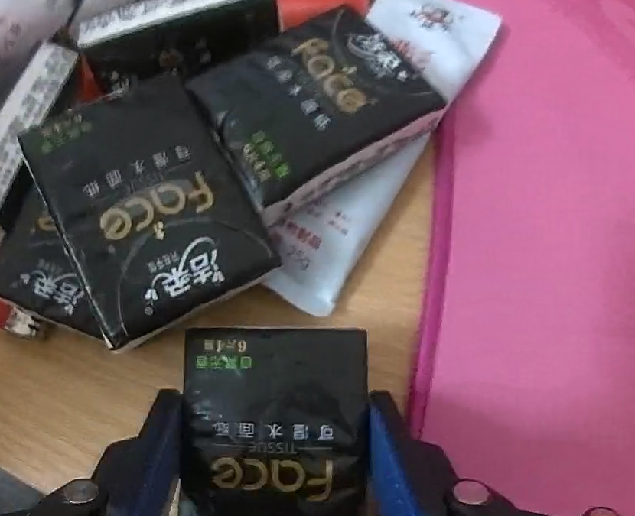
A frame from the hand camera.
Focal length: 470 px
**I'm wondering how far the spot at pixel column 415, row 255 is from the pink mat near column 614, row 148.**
about 10.0 cm

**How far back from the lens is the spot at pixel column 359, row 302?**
about 14.1 cm

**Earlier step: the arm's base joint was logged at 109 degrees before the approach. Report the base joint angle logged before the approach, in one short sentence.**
The base joint was logged at 109 degrees.

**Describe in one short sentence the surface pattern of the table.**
The table has a light brown wood-grain pattern.

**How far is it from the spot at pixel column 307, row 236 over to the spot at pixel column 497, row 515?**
about 9.2 cm

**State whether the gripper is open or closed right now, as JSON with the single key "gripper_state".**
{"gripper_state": "closed"}

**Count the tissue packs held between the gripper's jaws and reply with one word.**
One

